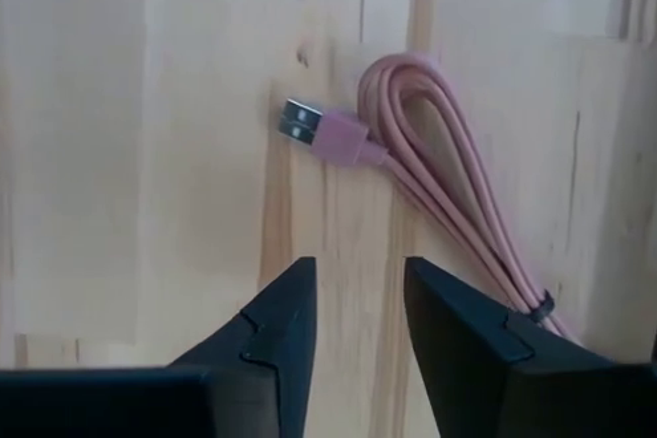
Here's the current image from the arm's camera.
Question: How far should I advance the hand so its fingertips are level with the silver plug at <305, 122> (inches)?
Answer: 1.5 in

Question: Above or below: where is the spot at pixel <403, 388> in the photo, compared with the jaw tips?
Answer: below

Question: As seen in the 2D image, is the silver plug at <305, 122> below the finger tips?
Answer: no

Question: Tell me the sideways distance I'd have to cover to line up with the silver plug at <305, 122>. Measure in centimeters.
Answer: 1.6 cm to the left

